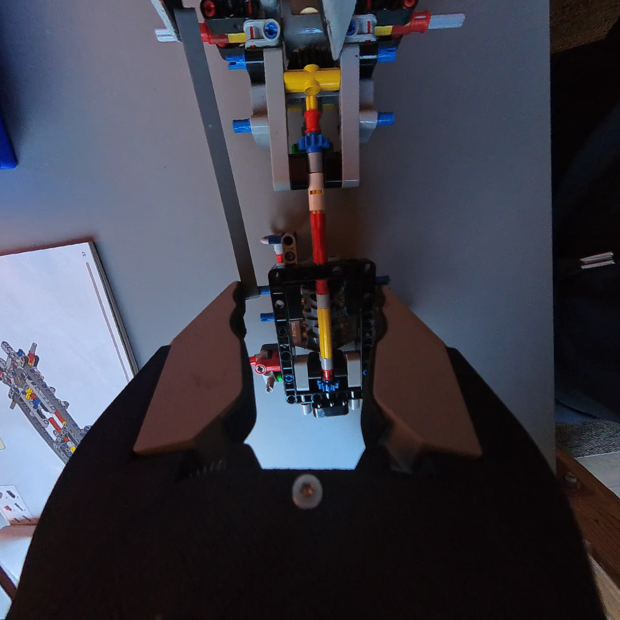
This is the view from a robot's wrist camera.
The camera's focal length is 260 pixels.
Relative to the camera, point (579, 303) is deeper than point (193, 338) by 0.080 m.
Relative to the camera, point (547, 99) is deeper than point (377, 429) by 0.077 m.
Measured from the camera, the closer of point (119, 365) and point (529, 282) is point (529, 282).
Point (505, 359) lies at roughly 0.191 m from the camera.
